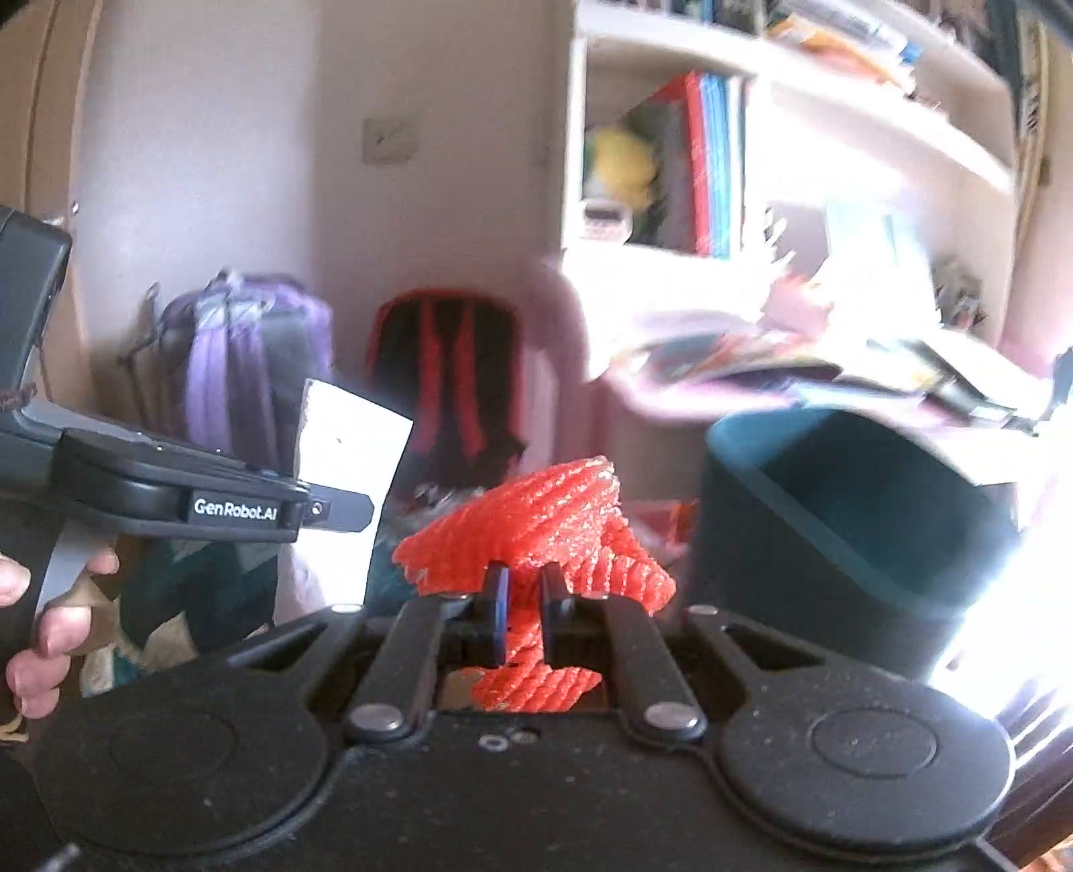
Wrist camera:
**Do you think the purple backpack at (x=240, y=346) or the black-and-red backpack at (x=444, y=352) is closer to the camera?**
the purple backpack

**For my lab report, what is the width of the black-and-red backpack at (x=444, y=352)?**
approximately 26.8 cm

